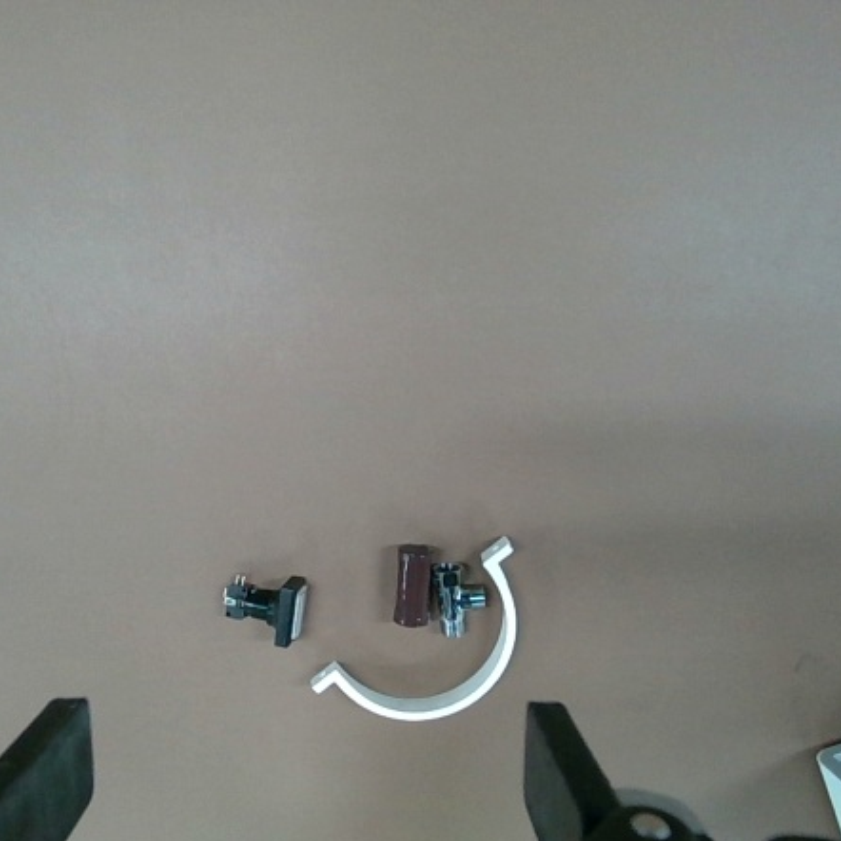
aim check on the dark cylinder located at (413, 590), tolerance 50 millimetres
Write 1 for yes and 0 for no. 0
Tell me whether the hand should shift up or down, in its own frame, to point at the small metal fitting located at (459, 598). down
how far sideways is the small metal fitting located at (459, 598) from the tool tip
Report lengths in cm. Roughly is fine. right 9
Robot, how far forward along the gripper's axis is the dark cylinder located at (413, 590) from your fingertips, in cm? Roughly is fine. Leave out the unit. 41
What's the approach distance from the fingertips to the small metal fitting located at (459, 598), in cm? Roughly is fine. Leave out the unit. 42
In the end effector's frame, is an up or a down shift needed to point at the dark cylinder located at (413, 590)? down
